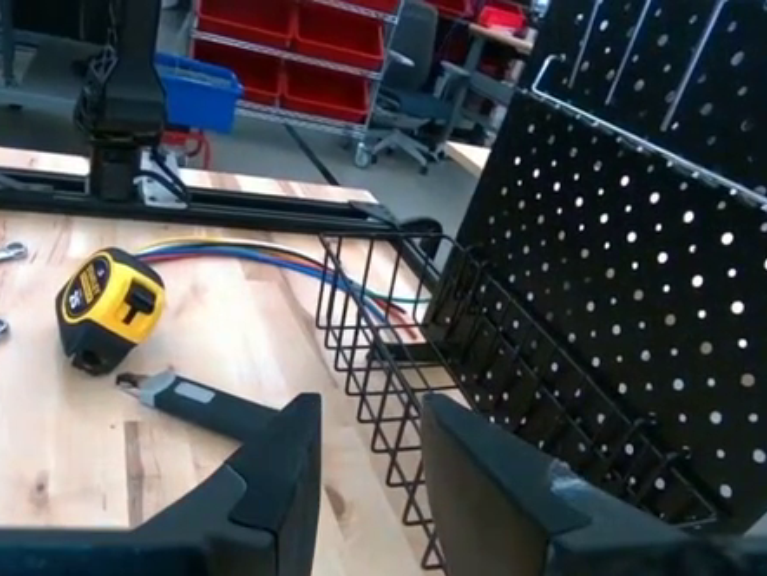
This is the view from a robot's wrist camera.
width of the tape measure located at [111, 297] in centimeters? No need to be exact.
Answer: 9 cm
